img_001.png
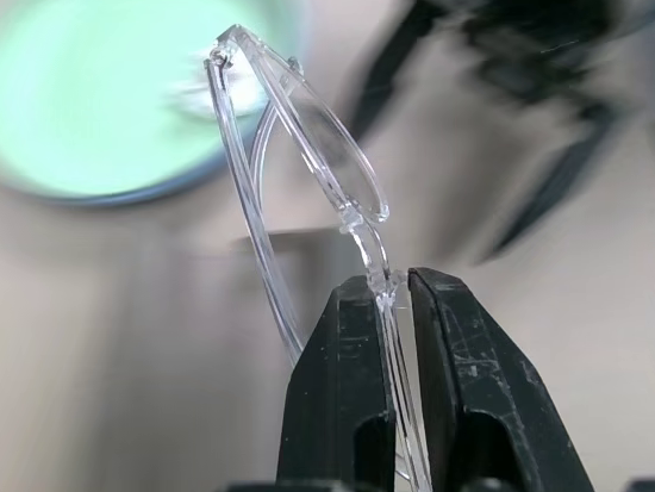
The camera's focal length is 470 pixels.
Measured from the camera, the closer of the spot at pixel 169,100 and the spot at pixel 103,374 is the spot at pixel 103,374.
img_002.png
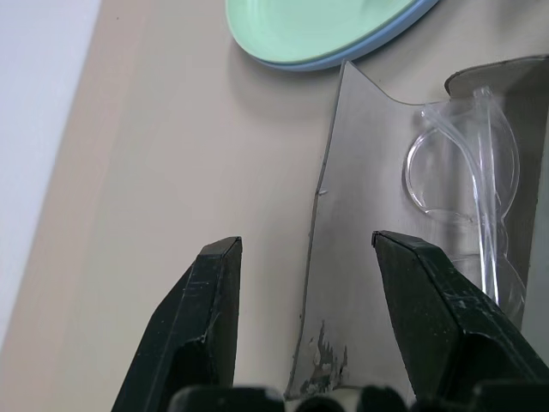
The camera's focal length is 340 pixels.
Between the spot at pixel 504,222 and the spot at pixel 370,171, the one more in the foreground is the spot at pixel 504,222.
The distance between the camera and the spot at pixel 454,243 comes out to fifteen centimetres.
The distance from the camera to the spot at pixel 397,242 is nine centimetres.
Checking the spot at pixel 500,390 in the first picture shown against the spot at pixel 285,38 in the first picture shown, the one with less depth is the spot at pixel 500,390 in the first picture shown.
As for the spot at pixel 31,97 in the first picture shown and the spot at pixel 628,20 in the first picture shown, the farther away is the spot at pixel 31,97 in the first picture shown.
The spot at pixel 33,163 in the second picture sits forty-seven centimetres from the camera.
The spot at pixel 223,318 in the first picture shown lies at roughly twenty-two centimetres from the camera.
